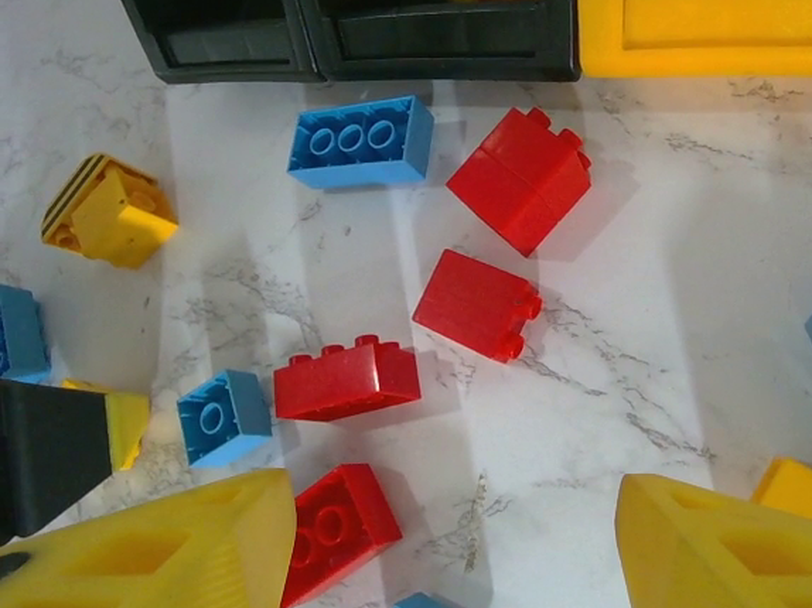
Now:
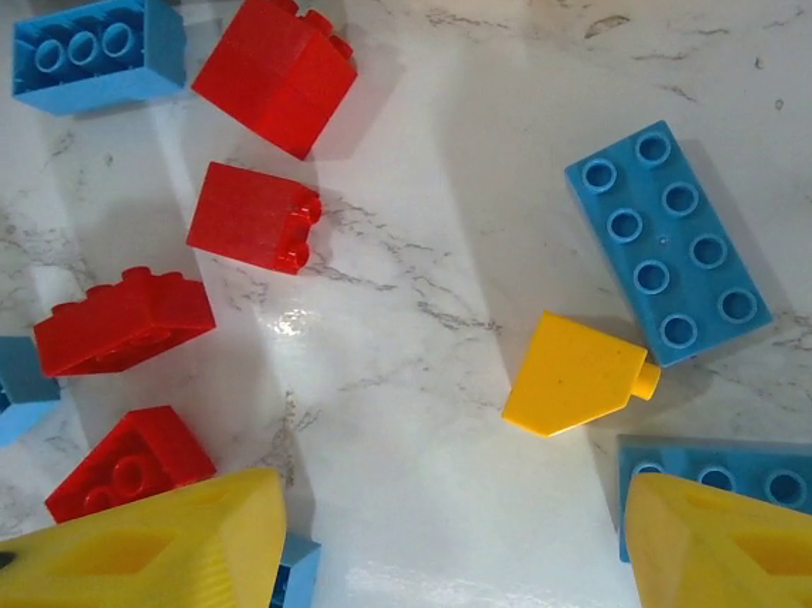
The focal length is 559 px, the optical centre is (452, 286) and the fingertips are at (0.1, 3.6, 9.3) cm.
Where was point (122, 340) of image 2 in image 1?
[345, 398]
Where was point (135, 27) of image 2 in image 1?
[397, 125]
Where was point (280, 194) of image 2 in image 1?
[504, 287]
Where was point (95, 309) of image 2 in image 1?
[326, 366]
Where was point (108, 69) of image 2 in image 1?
[369, 158]
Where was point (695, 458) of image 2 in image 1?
out of view
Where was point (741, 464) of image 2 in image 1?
out of view
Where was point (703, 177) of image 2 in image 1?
out of view
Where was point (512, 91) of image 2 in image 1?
[752, 220]
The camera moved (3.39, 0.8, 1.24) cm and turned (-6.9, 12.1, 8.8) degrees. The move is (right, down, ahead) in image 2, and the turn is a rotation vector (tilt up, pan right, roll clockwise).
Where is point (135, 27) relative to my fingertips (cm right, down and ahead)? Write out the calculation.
Same point in image 1: (397, 125)
Lens distortion: small
With the camera's turn undone = (397, 125) rotated by (6.9, -12.1, -8.8) degrees = (236, 60)
Parallax in x = 236 − 135 = 101 px
Pixels from centre = 236 − 452 = -216 px
Depth = (focal length × move right − pixels from centre × move ahead) / parallax = (559 × 3.39 − (-216) × 1.24) / 101 = (1895.01 − (-267.84)) / 101 = 2162.85 / 101 = 21.4 cm
Right of the camera ≈ -12.3 cm
Down from the camera ≈ -10.1 cm
Offset = (right, down, depth) − fingertips = (-12.3, -10.1, 21.4) − (0.1, 3.6, 9.3) = (-12.4, -13.7, 12.1) cm
Is that point where the fingertips would close? no
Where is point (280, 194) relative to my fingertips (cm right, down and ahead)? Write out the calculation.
Same point in image 1: (504, 287)
Lens distortion: small
With the camera's turn undone = (504, 287) rotated by (6.9, -12.1, -8.8) degrees = (380, 220)
Parallax in x = 380 − 280 = 100 px
Pixels from centre = 380 − 452 = -72 px
Depth = (focal length × move right − pixels from centre × move ahead) / parallax = (559 × 3.39 − (-72) × 1.24) / 100 = (1895.01 − (-89.28)) / 100 = 1984.29 / 100 = 19.8 cm
Right of the camera = (x − centre x) × depth / focal length = (280 − 452) × 19.8 / 559 = -6.1 cm
Down from the camera = (y − centre y) × depth / focal length = (194 − 286) × 19.8 / 559 = -3.3 cm
Offset = (right, down, depth) − fingertips = (-6.1, -3.3, 19.8) − (0.1, 3.6, 9.3) = (-6.2, -6.9, 10.5) cm
Is that point where the fingertips would close? no
